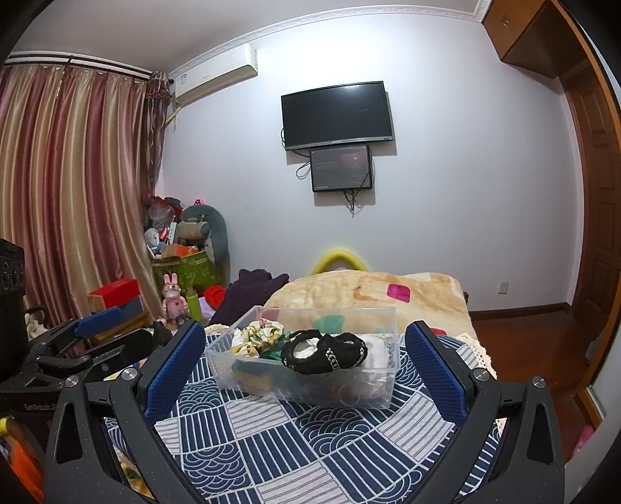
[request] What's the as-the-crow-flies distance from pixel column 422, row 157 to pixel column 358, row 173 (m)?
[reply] approx. 0.45 metres
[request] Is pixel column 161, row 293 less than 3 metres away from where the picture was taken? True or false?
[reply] true
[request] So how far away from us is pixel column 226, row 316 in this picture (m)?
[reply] approx. 0.85 metres
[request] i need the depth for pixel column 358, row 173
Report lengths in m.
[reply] approx. 1.42 metres
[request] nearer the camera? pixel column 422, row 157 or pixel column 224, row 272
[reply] pixel column 422, row 157
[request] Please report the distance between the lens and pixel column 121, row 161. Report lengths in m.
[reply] approx. 1.39 metres
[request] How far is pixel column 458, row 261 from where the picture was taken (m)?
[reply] approx. 1.41 metres
